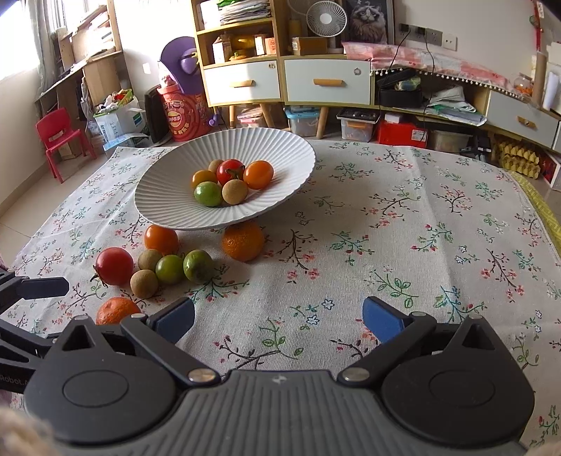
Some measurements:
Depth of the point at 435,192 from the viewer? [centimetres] 26.6 centimetres.
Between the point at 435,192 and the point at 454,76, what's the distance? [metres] Close to 0.925 metres.
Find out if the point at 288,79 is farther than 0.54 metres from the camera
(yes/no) Yes.
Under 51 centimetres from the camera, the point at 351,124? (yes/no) No.
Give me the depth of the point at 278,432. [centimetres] I'd say 3.9 centimetres.
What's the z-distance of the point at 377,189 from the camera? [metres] Approximately 0.282 metres.
